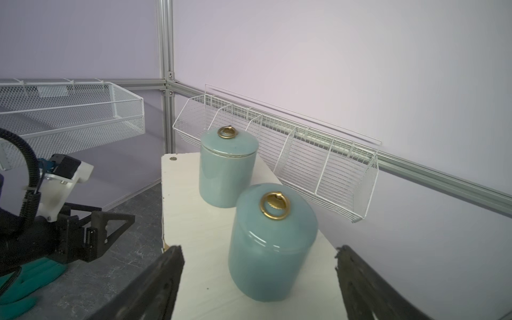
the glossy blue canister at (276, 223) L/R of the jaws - right
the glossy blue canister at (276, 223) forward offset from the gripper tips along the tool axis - 4.1 cm
